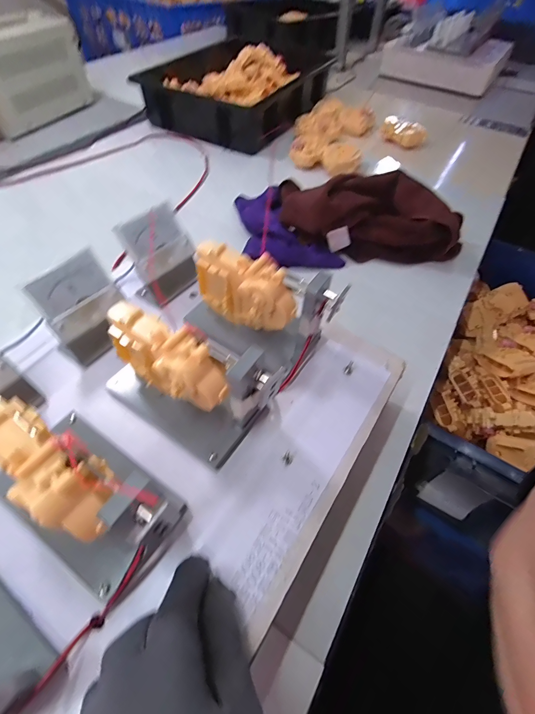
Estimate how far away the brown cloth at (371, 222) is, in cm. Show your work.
Endpoints: (279, 215), (463, 220)
Real span ≈ 28.7 cm
Span in the image = √((463 - 279)² + (220 - 215)²) = 184 px
Focal length ≈ 330 px
Depth = focal length × real span / span in the image = 330 × 28.7 / 184 = 51.5 cm
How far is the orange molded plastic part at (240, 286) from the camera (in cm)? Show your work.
Endpoints: (199, 291), (292, 292)
Real span ≈ 8.1 cm
Span in the image = √((292 - 199)² + (292 - 291)²) = 93 px
Depth = focal length × real span / span in the image = 330 × 8.1 / 93 = 28.7 cm
